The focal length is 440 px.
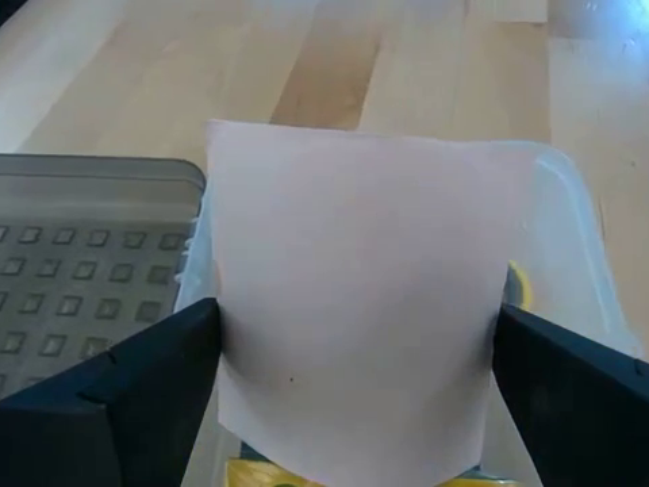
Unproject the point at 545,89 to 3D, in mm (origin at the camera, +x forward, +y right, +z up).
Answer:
(227, 113, 79)

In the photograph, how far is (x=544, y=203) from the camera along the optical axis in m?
0.161

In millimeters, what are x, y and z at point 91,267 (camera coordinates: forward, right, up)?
(191, -104, -11)

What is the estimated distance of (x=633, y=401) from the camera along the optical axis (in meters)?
0.063

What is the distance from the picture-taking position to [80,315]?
0.178 m

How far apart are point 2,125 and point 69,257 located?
0.129 meters

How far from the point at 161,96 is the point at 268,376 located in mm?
216

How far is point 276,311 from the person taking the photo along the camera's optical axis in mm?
93

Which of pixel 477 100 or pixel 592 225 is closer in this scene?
pixel 592 225

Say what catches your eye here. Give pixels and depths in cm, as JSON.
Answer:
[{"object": "grey studded lid", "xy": [41, 271], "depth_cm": 19.2}, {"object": "pink square notepad", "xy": [352, 292], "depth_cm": 8.8}]

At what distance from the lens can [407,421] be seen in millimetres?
96

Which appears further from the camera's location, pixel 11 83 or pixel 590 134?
pixel 11 83

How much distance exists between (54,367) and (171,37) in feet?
0.739

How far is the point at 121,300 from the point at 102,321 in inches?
0.42

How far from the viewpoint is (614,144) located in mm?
203

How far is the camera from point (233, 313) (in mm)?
100

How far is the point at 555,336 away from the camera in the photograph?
8.3cm

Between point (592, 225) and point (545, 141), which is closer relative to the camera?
point (592, 225)
